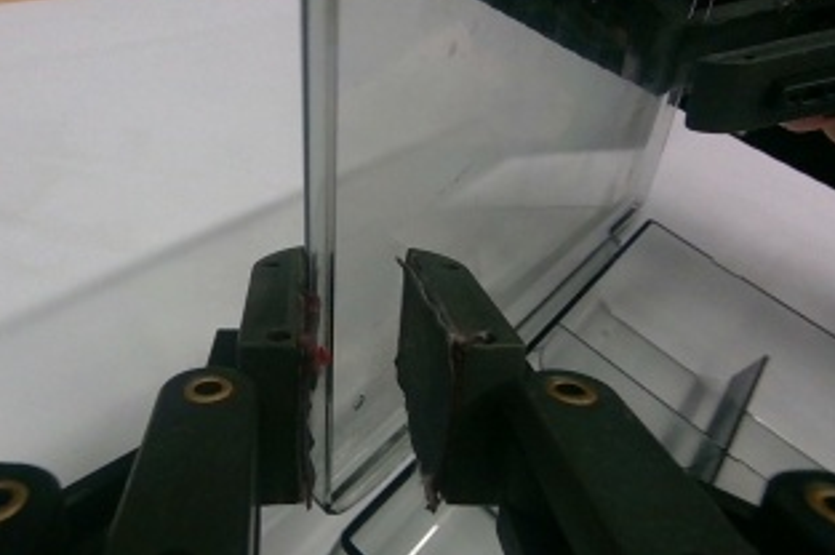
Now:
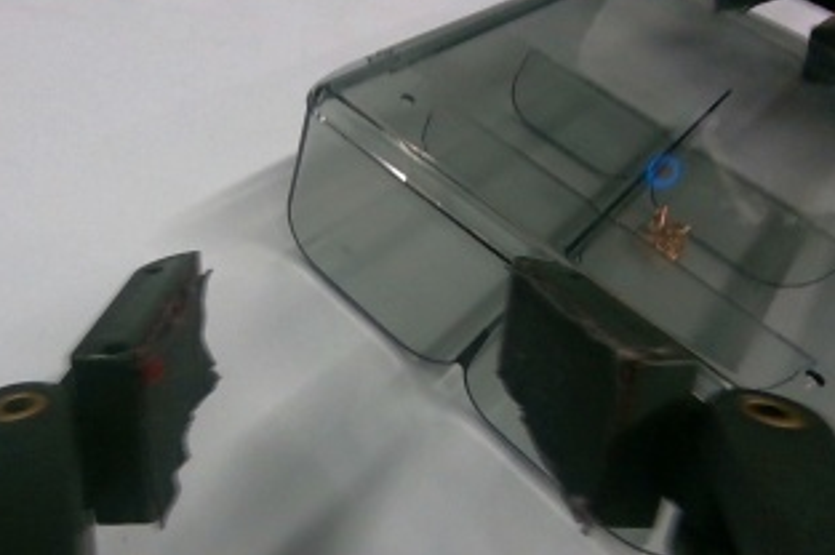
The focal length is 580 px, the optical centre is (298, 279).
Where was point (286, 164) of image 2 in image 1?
hidden
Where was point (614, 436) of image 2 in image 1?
on the gripper
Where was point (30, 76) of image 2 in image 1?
[19, 372]
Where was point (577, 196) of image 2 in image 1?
hidden
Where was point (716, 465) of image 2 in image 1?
on the gripper
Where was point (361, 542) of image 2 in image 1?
out of view
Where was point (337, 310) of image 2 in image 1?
out of view
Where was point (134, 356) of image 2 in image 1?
on the gripper
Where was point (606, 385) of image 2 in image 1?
on the gripper
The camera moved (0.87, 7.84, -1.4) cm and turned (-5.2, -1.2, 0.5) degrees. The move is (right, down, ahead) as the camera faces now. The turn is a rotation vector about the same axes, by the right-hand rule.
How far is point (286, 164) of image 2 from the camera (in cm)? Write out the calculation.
In image 1: hidden, so can't triangulate
Estimated depth ≈ 18.2 cm
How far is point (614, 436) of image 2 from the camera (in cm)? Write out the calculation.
In image 1: it moves with the camera, so can't triangulate
Estimated depth ≈ 7.0 cm
